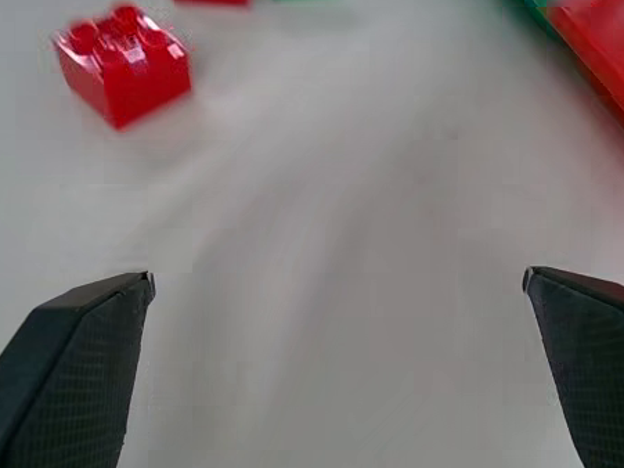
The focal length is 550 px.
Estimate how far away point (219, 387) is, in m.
0.142
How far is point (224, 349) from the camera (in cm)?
14.9
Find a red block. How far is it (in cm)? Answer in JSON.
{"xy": [123, 64], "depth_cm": 17.7}
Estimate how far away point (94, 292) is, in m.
0.083
